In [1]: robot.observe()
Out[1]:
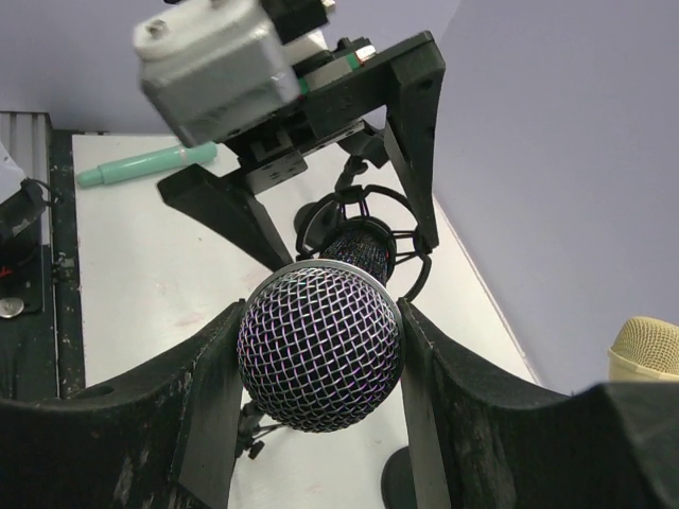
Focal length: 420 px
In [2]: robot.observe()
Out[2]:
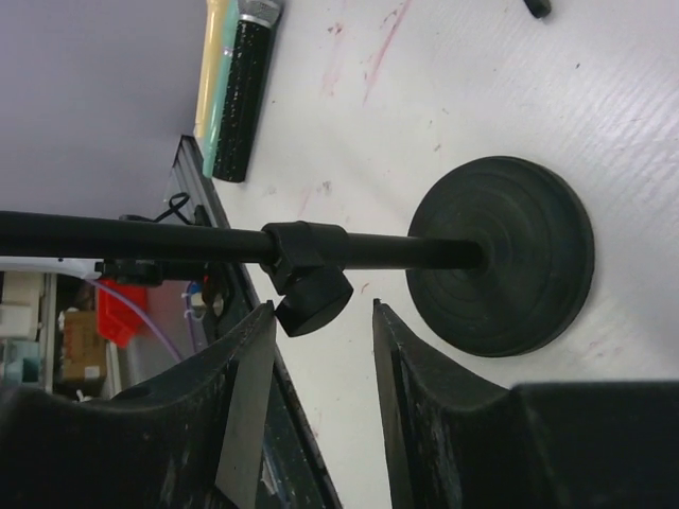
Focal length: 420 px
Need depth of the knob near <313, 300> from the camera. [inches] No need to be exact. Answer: 6
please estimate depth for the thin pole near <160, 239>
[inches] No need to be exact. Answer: 5
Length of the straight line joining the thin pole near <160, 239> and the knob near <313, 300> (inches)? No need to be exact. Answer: 2
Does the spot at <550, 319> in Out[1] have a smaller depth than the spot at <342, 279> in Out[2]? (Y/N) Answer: N
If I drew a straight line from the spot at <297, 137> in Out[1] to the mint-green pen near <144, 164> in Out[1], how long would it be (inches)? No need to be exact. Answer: 23
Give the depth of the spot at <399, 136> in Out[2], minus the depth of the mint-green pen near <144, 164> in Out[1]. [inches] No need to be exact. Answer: -16
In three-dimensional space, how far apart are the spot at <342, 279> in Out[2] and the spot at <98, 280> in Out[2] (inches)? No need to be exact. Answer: 19
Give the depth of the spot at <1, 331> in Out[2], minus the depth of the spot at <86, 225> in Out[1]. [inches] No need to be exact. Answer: 60
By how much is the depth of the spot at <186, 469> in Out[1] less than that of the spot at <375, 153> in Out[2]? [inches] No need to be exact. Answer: 10
